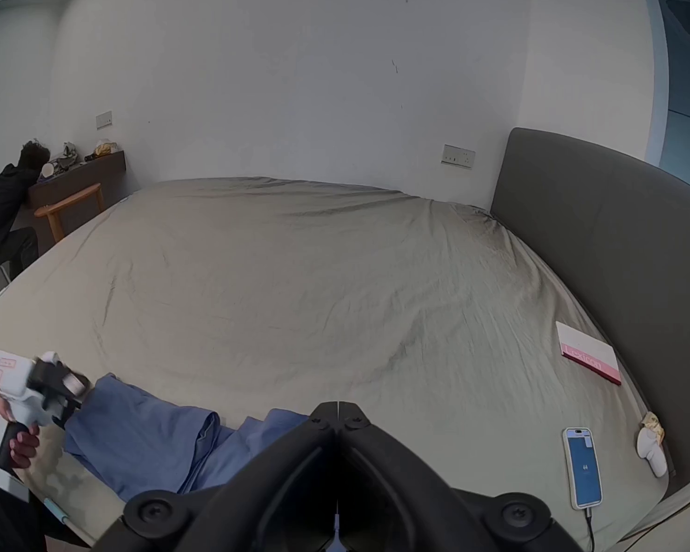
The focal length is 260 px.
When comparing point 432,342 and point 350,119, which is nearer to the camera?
point 432,342

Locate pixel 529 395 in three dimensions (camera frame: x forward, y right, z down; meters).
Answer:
(0.371, 0.338, 0.211)

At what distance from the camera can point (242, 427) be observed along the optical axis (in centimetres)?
29.5

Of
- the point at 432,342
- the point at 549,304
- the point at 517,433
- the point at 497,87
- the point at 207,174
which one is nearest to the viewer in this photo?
the point at 517,433

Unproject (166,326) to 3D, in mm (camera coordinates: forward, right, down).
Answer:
(426, -344, 93)

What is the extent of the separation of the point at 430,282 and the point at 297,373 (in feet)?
1.358

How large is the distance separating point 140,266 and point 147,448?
520mm

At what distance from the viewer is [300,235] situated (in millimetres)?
786

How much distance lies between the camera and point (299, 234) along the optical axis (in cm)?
79.1

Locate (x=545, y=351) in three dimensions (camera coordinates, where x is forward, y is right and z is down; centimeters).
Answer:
(46.3, 45.0, 16.1)

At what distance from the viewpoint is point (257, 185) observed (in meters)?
1.212

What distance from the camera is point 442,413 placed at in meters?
0.346

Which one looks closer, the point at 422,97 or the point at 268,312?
the point at 268,312

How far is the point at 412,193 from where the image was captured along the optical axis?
4.456 ft

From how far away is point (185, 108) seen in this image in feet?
3.612

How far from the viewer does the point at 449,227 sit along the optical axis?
998 millimetres

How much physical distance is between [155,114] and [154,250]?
1.129 m

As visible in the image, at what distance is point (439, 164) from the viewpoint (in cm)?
125.8

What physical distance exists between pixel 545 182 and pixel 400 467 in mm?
1209

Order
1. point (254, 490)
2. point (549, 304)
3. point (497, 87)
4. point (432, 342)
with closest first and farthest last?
1. point (254, 490)
2. point (432, 342)
3. point (549, 304)
4. point (497, 87)

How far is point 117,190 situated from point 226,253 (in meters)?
1.552

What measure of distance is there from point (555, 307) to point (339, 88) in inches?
50.13
